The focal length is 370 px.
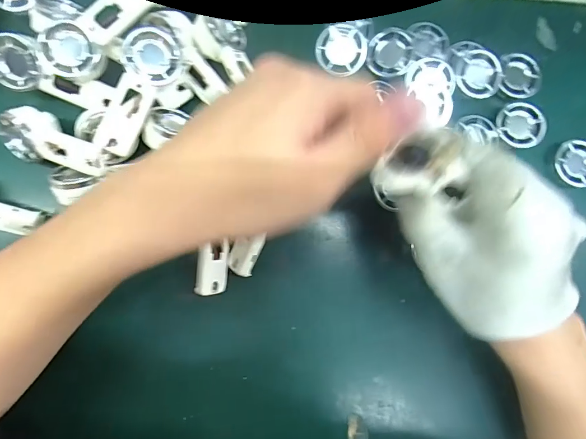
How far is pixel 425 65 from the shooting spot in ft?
0.985

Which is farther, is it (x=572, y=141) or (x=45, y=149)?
(x=572, y=141)

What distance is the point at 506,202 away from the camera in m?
0.178

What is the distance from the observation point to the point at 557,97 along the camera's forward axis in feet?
1.070

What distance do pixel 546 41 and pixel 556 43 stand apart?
0.040 ft

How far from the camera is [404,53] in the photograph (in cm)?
30.2

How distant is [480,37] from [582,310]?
0.348 m

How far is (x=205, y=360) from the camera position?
319mm

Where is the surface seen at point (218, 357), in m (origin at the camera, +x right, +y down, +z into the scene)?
(-0.066, 0.122, 0.322)

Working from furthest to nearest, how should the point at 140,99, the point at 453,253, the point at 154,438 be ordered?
the point at 154,438 → the point at 140,99 → the point at 453,253

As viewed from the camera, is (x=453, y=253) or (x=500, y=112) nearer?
(x=453, y=253)

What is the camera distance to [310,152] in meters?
0.150

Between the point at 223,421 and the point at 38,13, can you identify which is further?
the point at 223,421

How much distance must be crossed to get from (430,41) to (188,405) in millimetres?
372

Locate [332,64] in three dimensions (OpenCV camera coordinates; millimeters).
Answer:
(33, -128, 303)

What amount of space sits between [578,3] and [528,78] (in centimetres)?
9.5

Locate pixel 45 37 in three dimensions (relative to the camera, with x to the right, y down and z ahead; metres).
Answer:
(-0.172, -0.127, 0.254)

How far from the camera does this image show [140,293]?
11.77 inches

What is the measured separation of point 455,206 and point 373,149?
0.263ft

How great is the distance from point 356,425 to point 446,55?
31.5 centimetres

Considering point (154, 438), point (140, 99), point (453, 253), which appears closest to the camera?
point (453, 253)

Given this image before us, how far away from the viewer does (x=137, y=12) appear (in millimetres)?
267

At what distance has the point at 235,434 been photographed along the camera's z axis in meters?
0.311
